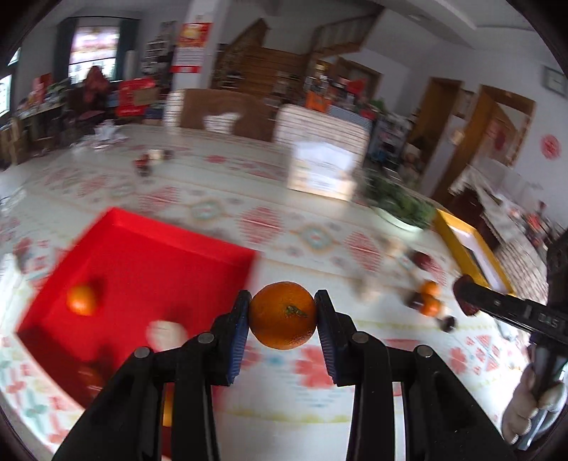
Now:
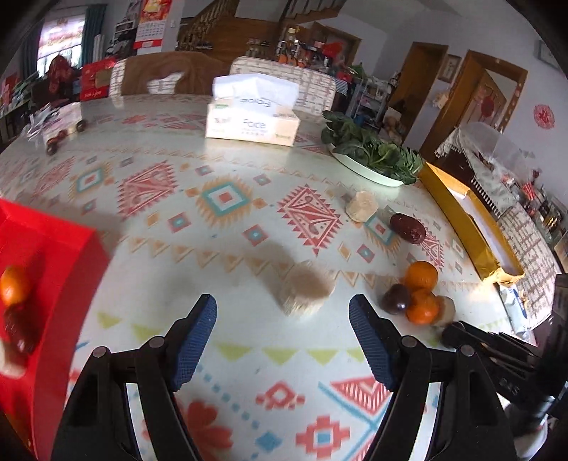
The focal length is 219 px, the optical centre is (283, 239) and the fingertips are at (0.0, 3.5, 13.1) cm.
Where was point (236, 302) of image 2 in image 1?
[338, 297]
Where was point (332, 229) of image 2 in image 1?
[378, 260]
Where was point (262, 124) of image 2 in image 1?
[329, 184]
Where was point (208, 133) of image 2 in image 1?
[289, 185]
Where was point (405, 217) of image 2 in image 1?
[421, 254]
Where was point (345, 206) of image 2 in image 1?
[383, 246]
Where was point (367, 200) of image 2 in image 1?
[397, 242]
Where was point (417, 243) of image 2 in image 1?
[428, 271]
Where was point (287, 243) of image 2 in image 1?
[355, 268]
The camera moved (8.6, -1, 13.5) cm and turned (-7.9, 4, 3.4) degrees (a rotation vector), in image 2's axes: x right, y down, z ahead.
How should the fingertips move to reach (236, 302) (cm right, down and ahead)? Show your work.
Match in image 1: (338, 297)
Lens distortion: too large to triangulate
Estimated depth ≈ 14.7 cm
Right of the camera ≈ -3.3 cm
Down from the camera ≈ 4.5 cm
From the fingertips = (right, down, depth) - fingertips = (-3.3, 4.5, 14.7) - (0.0, 3.5, 13.1) = (-3.3, 1.0, 1.6) cm
Between the fingers? maybe
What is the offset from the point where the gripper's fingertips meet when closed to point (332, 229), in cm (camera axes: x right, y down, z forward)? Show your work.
Match in image 1: (378, 260)
Lens distortion: too large to triangulate
Estimated depth ≈ 22.5 cm
Right of the camera = (x - centre x) × depth / focal length = (332 - 283) × 22.5 / 219 = 5.0 cm
Down from the camera = (y - centre y) × depth / focal length = (229 - 239) × 22.5 / 219 = -1.0 cm
From the fingertips = (right, down, depth) - fingertips = (5.0, -1.0, 22.5) - (0.0, 3.5, 13.1) = (5.0, -4.5, 9.4) cm
Between the fingers? no
